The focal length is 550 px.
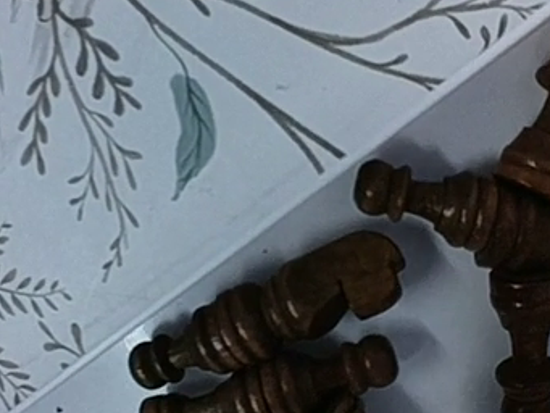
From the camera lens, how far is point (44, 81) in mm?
126

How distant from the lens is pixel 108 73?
0.403ft

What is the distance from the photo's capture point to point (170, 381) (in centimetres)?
11.7

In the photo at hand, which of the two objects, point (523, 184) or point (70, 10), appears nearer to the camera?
point (523, 184)

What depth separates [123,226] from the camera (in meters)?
0.13

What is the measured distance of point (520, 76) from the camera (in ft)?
0.35

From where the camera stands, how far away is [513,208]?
95mm

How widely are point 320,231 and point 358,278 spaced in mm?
17

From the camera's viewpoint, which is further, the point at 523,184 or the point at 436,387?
the point at 436,387

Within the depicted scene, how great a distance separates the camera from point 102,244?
0.421 feet

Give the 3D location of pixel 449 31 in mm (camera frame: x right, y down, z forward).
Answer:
(37, -37, 109)

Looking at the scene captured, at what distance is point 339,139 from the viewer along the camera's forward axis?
0.380ft

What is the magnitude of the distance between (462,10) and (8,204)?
11.9cm

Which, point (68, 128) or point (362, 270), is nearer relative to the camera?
point (362, 270)

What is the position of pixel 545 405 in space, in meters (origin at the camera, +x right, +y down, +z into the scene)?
(0.059, 0.044, 0.105)

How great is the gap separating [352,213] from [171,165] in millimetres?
42

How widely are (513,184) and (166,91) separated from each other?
0.08 m

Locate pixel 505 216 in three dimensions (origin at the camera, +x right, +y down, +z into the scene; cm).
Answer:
(4.2, 0.2, 9.5)

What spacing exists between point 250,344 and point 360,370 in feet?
0.08

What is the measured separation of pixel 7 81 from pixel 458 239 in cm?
11.4

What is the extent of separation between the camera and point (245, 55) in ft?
0.38
